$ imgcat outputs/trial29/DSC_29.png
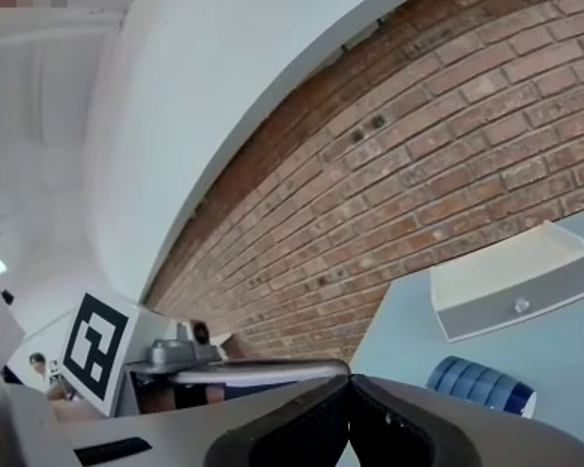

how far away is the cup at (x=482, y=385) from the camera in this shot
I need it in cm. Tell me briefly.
Somewhere near 12.0 cm.

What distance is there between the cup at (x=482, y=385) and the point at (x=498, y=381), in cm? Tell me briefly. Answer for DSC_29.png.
I'd say 1.5 cm.

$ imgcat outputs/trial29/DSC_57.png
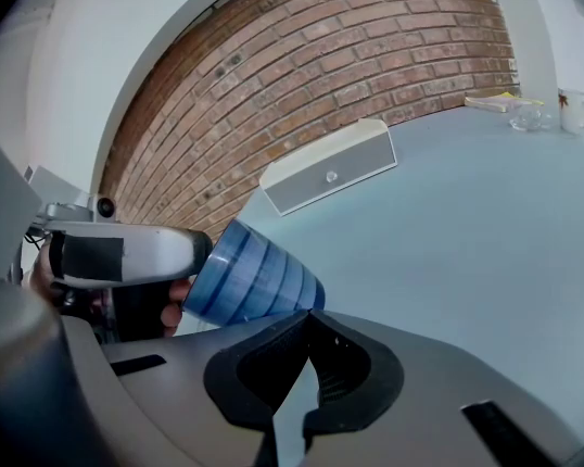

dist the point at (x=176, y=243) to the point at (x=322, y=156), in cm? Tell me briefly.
Looks like 24.6 cm.

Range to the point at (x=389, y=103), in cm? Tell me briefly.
I'd say 38.4 cm.

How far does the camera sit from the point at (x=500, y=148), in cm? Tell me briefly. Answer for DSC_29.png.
38.5 cm from the camera.

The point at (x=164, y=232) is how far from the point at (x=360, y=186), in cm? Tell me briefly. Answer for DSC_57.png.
Somewhere around 27.1 cm.

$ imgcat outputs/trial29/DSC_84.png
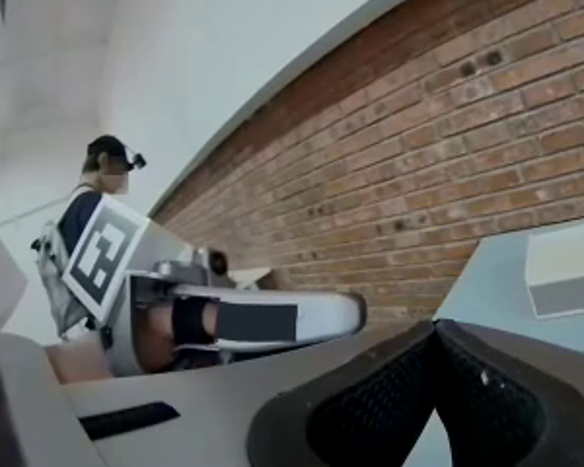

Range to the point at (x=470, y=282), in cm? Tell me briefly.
Roughly 52.8 cm.

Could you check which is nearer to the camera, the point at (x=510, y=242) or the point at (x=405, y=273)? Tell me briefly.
The point at (x=510, y=242), it seems.

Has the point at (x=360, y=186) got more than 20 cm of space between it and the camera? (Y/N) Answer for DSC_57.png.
Y.

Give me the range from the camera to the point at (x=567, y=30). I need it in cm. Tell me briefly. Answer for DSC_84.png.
Maybe 31.2 cm.

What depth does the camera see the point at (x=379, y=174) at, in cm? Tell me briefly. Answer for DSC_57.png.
25.3 cm or so.

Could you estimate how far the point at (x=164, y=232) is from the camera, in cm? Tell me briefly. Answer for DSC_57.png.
Approximately 6.5 cm.

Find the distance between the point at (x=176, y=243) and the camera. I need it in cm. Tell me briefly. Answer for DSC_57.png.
Depth: 6.8 cm.

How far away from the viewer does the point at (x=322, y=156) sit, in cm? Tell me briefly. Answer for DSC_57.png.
I'd estimate 24.9 cm.

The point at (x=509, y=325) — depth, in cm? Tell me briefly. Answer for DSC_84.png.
About 36.1 cm from the camera.

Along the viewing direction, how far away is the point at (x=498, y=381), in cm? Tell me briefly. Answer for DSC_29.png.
Around 11.2 cm.

